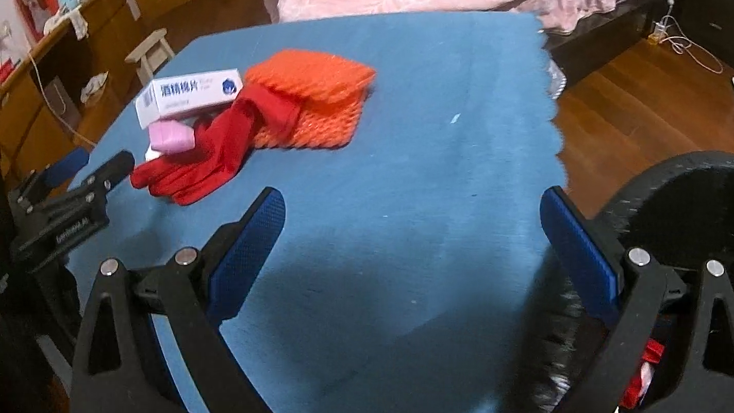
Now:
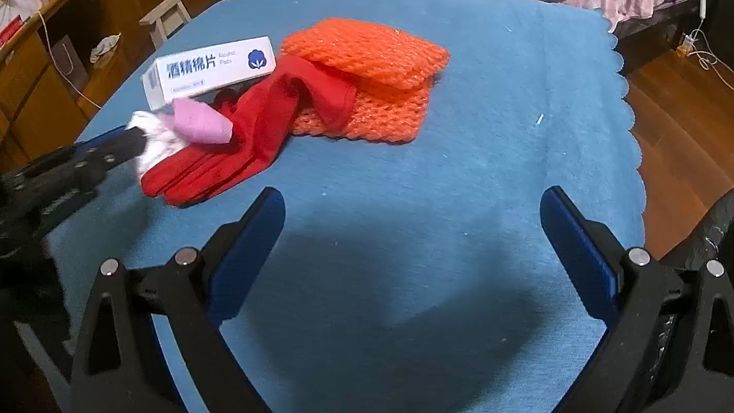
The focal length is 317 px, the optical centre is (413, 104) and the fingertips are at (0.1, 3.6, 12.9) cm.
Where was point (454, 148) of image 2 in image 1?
[380, 148]
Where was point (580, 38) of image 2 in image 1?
[507, 42]
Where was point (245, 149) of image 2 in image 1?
[212, 161]
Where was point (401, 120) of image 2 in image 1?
[333, 129]
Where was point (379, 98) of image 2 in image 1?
[320, 113]
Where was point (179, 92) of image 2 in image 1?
[171, 108]
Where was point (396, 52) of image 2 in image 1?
[327, 75]
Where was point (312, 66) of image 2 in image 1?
[267, 91]
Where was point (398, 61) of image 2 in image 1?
[326, 81]
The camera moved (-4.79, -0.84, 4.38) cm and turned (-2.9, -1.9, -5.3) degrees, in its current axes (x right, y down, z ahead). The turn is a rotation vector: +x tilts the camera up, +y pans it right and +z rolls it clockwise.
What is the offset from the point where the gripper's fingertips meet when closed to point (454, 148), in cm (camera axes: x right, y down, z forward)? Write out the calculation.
Same point in image 1: (380, 148)
Lens distortion: small
Without the rotation = (380, 148) rotated by (2.9, 1.9, 5.3) degrees = (388, 129)
Parallax in x = 388 − 454 = -66 px
Pixels from centre = 388 − 413 = -25 px
Depth = (focal length × move right − pixels from centre × move ahead) ÷ parallax = (317 × (-4.79) − (-25) × 4.38) ÷ (-66) = (-1518.43 − (-109.5)) ÷ (-66) = -1408.93 ÷ (-66) = 21.3 cm
Right of the camera = (x − centre x) × depth ÷ focal length = (454 − 413) × 21.3 ÷ 317 = 2.8 cm
Down from the camera = (y − centre y) × depth ÷ focal length = (148 − 104) × 21.3 ÷ 317 = 3.0 cm
Offset = (right, down, depth) − fingertips = (2.8, 3.0, 21.3) − (0.1, 3.6, 12.9) = (2.7, -0.6, 8.4) cm
Between the fingers? no
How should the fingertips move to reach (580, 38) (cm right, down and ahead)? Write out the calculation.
Same point in image 1: (507, 42)
Lens distortion: too large to triangulate
Depth by eye ≈ 29.4 cm
Right of the camera ≈ 17.5 cm
Down from the camera ≈ -6.9 cm
Offset = (right, down, depth) − fingertips = (17.5, -6.9, 29.4) − (0.1, 3.6, 12.9) = (17.4, -10.5, 16.5) cm
Between the fingers? no
